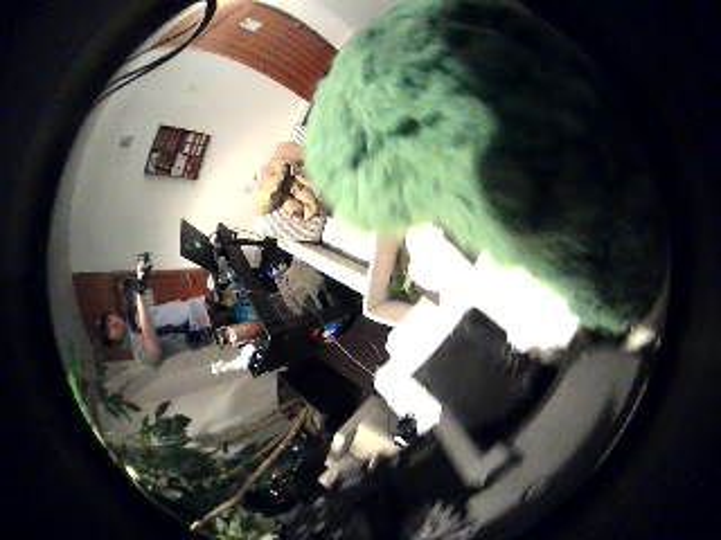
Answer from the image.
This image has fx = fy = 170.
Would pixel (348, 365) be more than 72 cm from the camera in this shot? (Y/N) Y
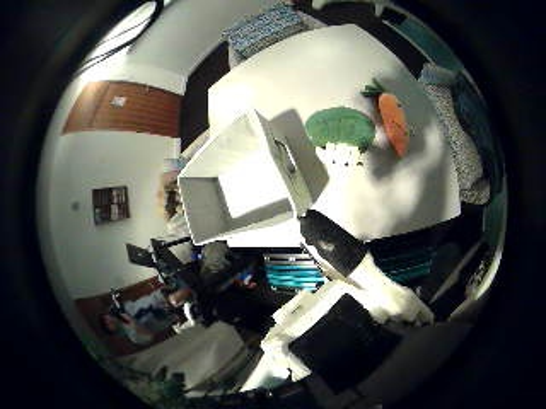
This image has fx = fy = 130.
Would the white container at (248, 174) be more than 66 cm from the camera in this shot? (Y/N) N
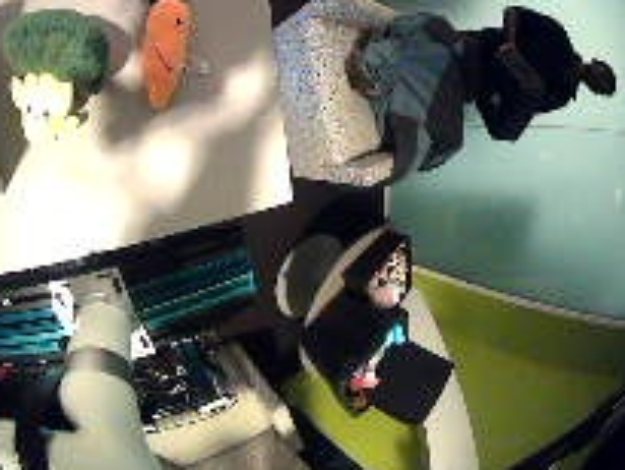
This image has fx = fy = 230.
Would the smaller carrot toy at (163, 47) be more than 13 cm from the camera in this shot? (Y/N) Y
